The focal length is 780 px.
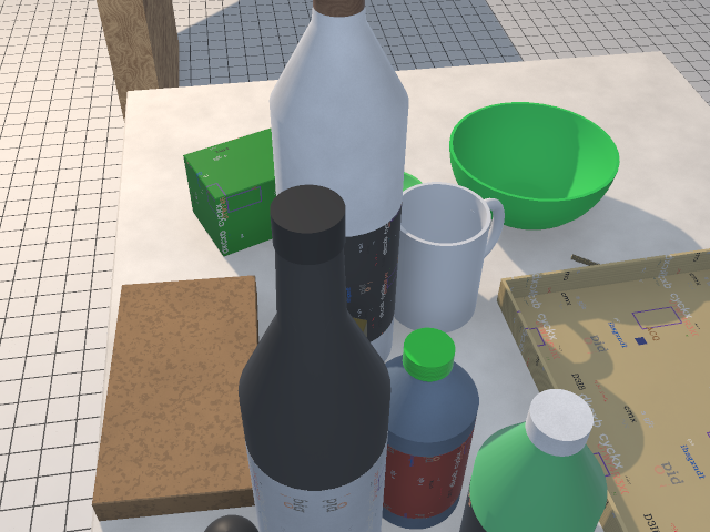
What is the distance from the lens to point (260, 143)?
736mm

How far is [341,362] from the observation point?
0.352 m

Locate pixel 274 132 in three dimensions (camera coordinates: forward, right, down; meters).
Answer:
(0.489, -0.050, -0.084)

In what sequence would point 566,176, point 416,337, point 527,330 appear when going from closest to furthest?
point 416,337, point 527,330, point 566,176

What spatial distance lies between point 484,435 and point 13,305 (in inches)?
57.26

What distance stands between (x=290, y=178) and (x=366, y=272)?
0.090 metres

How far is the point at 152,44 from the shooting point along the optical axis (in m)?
1.750

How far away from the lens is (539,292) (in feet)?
2.258

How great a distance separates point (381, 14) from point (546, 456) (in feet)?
8.529

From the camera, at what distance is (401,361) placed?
471mm

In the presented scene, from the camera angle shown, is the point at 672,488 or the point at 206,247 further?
the point at 206,247

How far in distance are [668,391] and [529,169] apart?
0.938ft

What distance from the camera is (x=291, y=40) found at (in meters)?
2.643

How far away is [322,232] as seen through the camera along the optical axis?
30.1 cm

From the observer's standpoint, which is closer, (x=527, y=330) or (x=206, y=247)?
(x=527, y=330)

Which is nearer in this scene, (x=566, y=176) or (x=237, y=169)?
(x=237, y=169)

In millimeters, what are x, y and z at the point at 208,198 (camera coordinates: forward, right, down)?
(698, -131, -60)

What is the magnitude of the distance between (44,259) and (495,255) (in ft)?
4.689

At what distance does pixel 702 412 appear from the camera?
1.976ft

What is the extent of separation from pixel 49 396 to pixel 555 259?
1.203m

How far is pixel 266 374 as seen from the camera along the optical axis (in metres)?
0.359

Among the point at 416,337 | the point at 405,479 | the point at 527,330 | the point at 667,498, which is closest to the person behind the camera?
the point at 416,337

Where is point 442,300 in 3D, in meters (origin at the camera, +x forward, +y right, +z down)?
(0.632, 0.070, 0.028)
